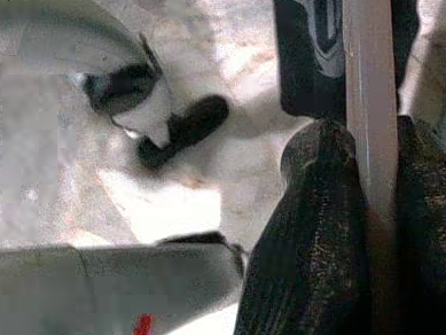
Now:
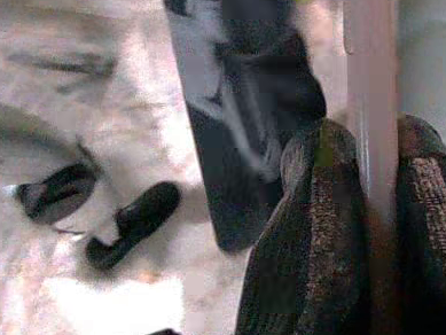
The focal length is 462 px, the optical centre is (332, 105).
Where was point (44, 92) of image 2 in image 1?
out of view
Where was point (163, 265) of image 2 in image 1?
[206, 174]
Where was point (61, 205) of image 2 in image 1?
[122, 100]
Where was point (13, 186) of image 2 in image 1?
[81, 75]
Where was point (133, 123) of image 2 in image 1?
[189, 32]
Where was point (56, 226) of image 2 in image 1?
[115, 120]
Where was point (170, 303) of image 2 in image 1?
[210, 209]
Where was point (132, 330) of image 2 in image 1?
[173, 228]
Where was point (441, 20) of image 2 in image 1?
out of view
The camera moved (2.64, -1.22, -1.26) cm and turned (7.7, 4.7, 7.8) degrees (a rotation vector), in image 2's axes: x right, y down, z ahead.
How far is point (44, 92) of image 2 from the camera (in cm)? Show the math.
Match in image 1: out of view, so can't triangulate
Depth by eye ≈ 94.9 cm
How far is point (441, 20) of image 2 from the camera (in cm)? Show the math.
Match in image 1: out of view, so can't triangulate
Depth by eye ≈ 55.0 cm
